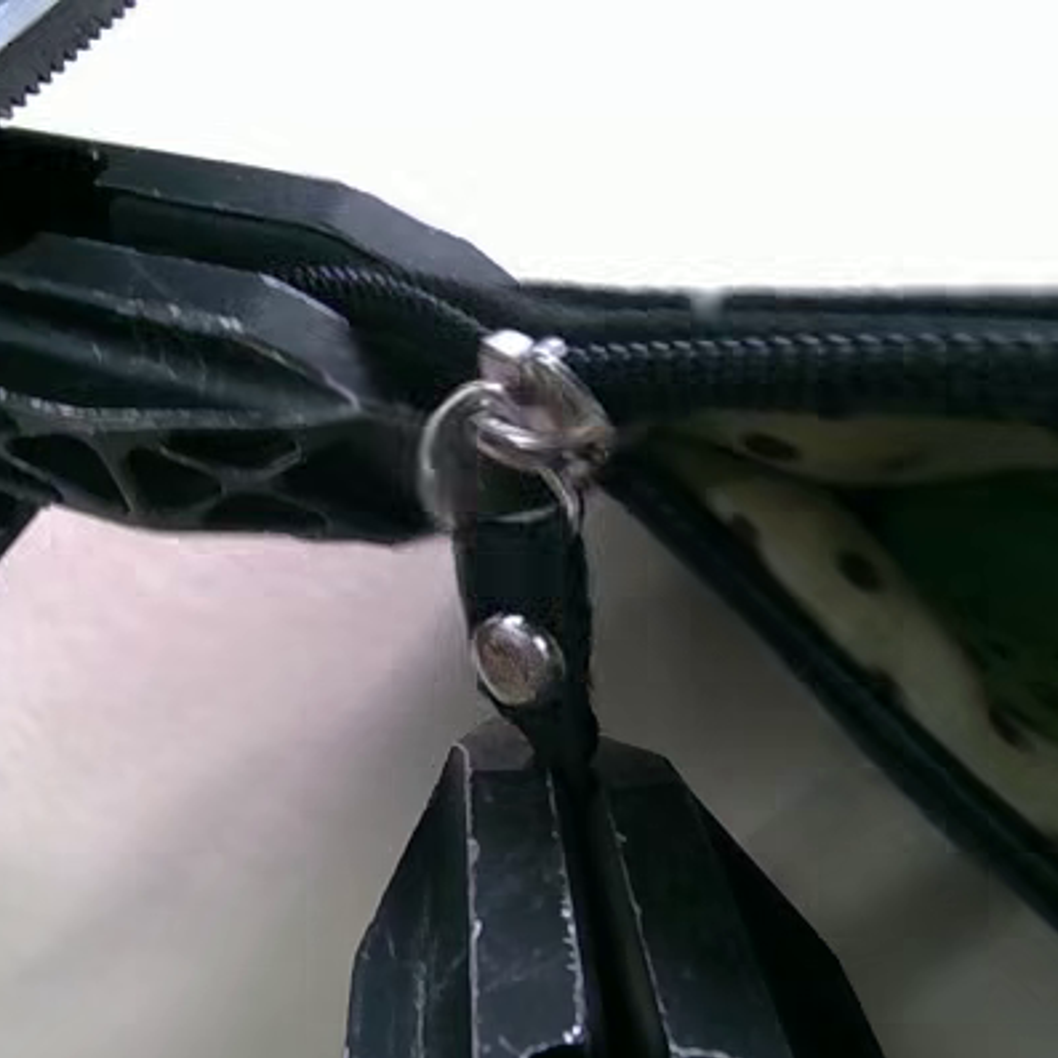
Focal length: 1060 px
What does the zipper pull strap measure lengthwise? Round it. It comes to about 2 cm.
